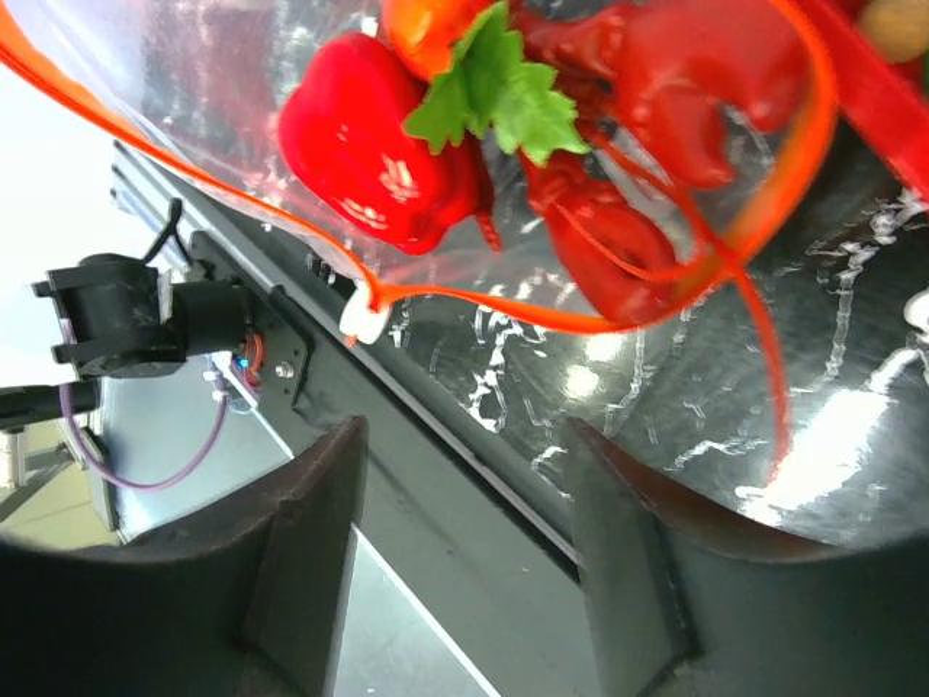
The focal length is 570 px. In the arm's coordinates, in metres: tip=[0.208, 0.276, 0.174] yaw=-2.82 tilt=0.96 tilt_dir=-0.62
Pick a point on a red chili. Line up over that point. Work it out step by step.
Red chili: pixel (346, 145)
Spot straight below the gripper: (684, 355)
Gap right in the image ≈ -0.094 m
Gap up in the image ≈ 0.091 m
Image right, in the arm's axes = (cos(yaw), sin(yaw)) = (cos(-2.82), sin(-2.82)) = (-0.949, -0.316)
Image up, in the arm's axes = (-sin(yaw), cos(yaw)) = (0.316, -0.949)
Move = gap right × image right + gap up × image up = -0.094 × (-0.949, -0.316) + 0.091 × (0.316, -0.949) = (0.118, -0.057) m
Goal = tip + move = (0.208, 0.276) + (0.118, -0.057) = (0.326, 0.219) m
Distance to move = √(0.118² + (-0.057)²) = 0.131 m
Lined up already (within 0.02 m)? 0.131 ≥ 0.02, so no
